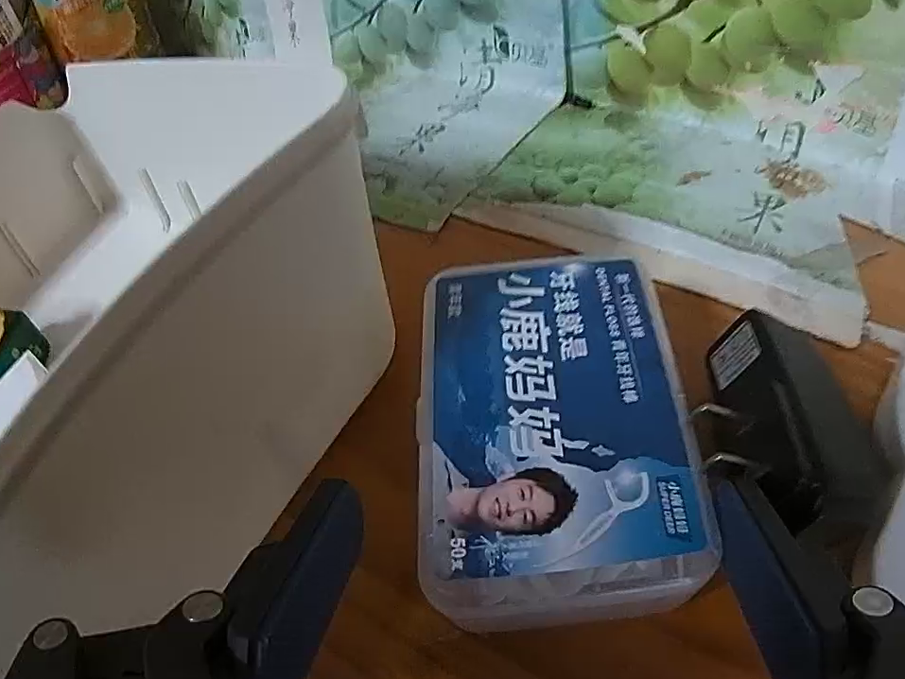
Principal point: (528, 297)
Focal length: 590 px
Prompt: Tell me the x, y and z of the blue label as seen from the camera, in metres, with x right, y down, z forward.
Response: 0.004, 0.018, 0.120

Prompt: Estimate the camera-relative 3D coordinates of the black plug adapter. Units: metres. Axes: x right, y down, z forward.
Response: 0.053, 0.017, 0.118

